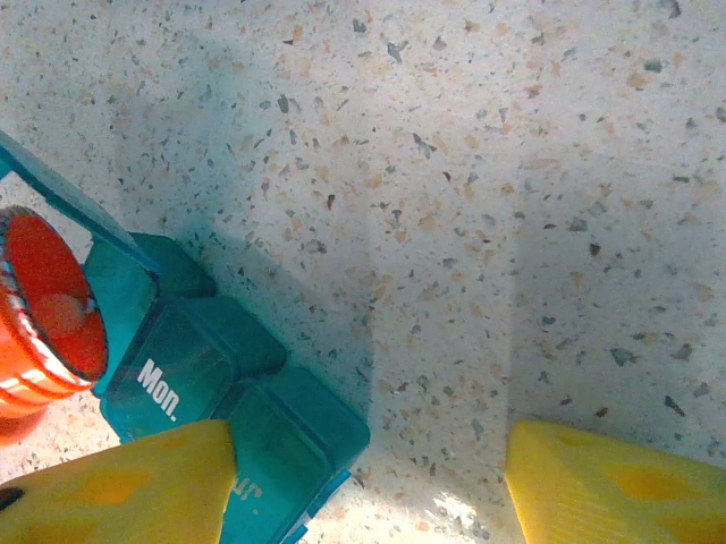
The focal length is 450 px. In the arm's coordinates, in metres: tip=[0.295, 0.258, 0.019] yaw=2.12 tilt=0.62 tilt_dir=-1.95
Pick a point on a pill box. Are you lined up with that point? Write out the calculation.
Pill box: pixel (227, 385)
Spot straight below the gripper: (390, 425)
Error right in the picture: about -0.030 m
Error up in the picture: about 0.012 m
Picture right, in the arm's axes = (cos(yaw), sin(yaw)) = (cos(2.12), sin(2.12)) = (-0.522, 0.853)
Picture up, in the arm's axes = (-sin(yaw), cos(yaw)) = (-0.853, -0.522)
Move = error right * picture right + error up * picture up = -0.030 * (-0.522, 0.853) + 0.012 * (-0.853, -0.522) = (0.005, -0.032) m
New position = tip + move = (0.295, 0.258) + (0.005, -0.032) = (0.300, 0.226) m
Distance to move = sqrt(0.005^2 + (-0.032)^2) = 0.032 m
Lined up (within 0.02 m)? 0.032 >= 0.02, so no
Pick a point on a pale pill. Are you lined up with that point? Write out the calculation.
Pale pill: pixel (65, 312)
Spot straight below the gripper: (390, 425)
Error right in the picture: about -0.053 m
Error up in the picture: about 0.028 m
Picture right, in the arm's axes = (cos(yaw), sin(yaw)) = (cos(2.12), sin(2.12)) = (-0.522, 0.853)
Picture up, in the arm's axes = (-sin(yaw), cos(yaw)) = (-0.853, -0.522)
Move = error right * picture right + error up * picture up = -0.053 * (-0.522, 0.853) + 0.028 * (-0.853, -0.522) = (0.004, -0.060) m
New position = tip + move = (0.295, 0.258) + (0.004, -0.060) = (0.299, 0.198) m
Distance to move = sqrt(0.004^2 + (-0.060)^2) = 0.060 m
Lined up (within 0.02 m)? 0.060 >= 0.02, so no
